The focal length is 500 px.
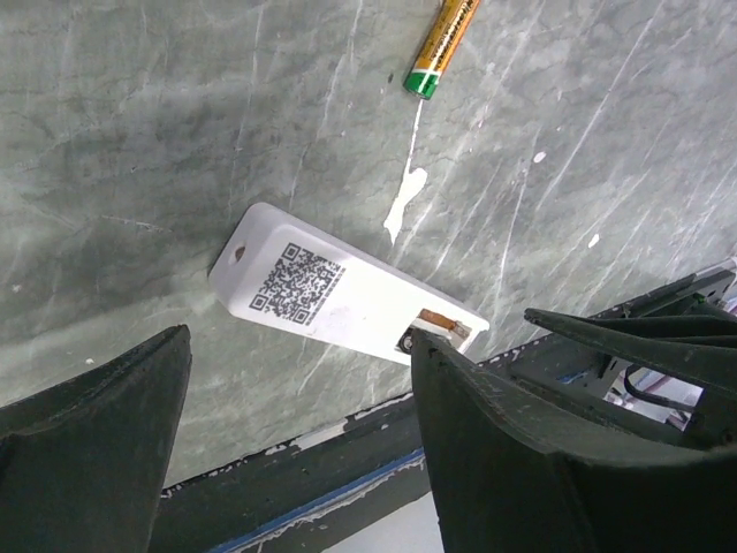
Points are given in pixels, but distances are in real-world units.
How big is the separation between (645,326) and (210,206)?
0.169 metres

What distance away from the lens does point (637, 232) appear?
1.186ft

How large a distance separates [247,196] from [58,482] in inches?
4.24

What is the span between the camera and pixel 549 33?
0.689 ft

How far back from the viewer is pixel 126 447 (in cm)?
9.6

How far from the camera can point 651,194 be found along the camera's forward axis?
0.344 meters

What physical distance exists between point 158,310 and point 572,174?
0.221 meters

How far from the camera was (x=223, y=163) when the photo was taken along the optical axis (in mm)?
151

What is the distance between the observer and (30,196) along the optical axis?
0.399 ft

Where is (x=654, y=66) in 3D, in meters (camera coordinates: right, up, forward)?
(0.146, 0.108, 0.269)

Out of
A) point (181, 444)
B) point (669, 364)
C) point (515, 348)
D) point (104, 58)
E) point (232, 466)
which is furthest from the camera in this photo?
point (515, 348)

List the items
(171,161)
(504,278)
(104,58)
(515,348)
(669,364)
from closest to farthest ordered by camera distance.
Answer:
1. (104,58)
2. (171,161)
3. (669,364)
4. (504,278)
5. (515,348)

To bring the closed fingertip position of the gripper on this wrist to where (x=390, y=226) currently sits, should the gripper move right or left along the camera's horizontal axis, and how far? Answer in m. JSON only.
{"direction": "right", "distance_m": 0.030}

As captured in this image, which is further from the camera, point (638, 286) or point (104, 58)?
point (638, 286)

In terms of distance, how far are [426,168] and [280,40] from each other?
0.275 ft

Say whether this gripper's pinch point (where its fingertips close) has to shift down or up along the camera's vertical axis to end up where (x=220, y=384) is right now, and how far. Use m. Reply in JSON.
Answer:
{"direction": "down", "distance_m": 0.025}

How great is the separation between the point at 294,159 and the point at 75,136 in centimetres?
6.7

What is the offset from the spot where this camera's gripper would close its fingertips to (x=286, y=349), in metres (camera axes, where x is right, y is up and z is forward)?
(-0.014, -0.013, 0.062)

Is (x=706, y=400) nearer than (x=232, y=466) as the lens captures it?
Yes

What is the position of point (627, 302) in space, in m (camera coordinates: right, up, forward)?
(0.207, -0.021, 0.421)

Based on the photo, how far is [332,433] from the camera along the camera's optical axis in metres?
0.262

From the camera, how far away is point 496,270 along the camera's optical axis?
10.91 inches

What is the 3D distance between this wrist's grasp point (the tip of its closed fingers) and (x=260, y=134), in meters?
0.065

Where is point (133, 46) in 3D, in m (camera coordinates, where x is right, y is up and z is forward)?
(-0.060, 0.058, 0.120)

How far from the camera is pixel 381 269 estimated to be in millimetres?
192

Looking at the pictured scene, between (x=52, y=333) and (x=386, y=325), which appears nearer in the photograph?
(x=52, y=333)
